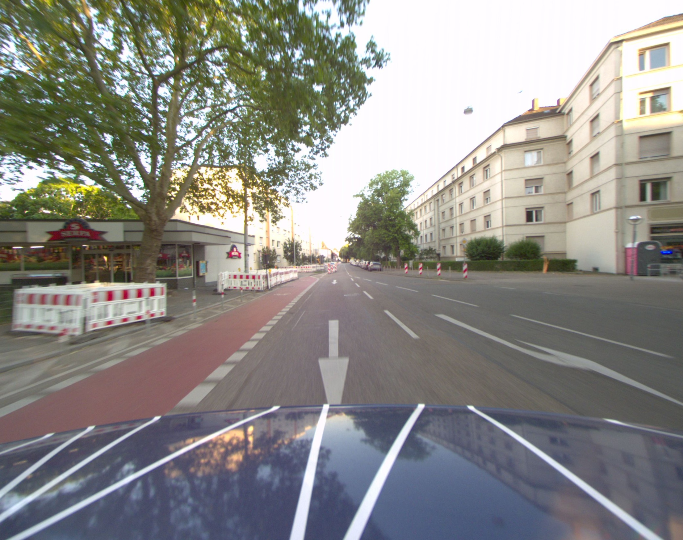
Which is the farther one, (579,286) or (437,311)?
(579,286)

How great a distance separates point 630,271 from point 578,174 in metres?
14.1

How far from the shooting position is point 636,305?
944 centimetres

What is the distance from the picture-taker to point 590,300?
10568 millimetres

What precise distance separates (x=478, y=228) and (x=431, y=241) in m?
19.6

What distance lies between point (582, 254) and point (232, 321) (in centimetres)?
3068

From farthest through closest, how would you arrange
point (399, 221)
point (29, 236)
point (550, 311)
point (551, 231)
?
point (399, 221)
point (551, 231)
point (29, 236)
point (550, 311)

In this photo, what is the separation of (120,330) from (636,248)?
2859 cm

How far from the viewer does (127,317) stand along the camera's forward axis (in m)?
8.46

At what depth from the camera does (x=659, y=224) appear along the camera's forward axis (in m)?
20.3

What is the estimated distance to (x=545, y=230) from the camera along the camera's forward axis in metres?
30.1

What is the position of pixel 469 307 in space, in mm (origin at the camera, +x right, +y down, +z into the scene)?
(4103, 1225, 9418)

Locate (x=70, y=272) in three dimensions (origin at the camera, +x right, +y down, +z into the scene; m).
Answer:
(-15.67, 0.12, 15.36)

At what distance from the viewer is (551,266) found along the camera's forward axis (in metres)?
23.3

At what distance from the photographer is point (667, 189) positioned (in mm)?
20250

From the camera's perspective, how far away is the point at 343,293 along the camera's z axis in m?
14.6

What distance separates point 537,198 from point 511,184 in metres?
2.86

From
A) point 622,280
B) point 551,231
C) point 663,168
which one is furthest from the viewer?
point 551,231

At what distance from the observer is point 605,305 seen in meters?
9.48

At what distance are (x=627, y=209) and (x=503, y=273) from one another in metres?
8.74

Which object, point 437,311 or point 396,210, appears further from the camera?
point 396,210

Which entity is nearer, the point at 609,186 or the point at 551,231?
the point at 609,186

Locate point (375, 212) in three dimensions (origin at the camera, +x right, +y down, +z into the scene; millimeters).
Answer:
(5311, -9396, 46010)
